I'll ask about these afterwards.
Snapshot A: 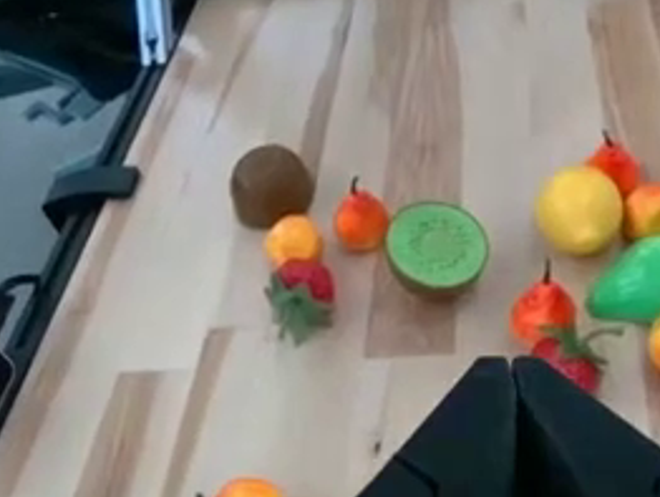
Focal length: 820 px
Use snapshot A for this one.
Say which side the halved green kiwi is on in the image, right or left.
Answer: Right
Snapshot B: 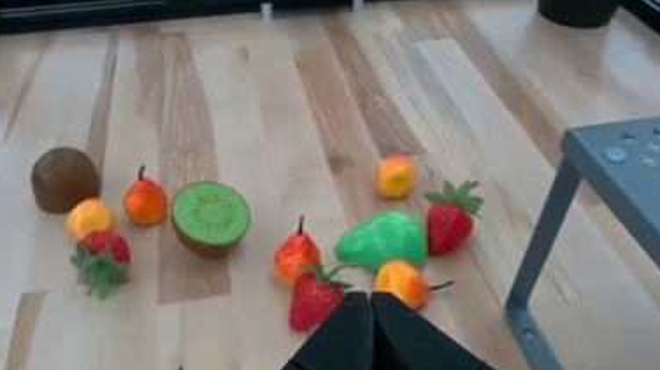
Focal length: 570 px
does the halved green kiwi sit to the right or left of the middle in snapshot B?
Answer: Left
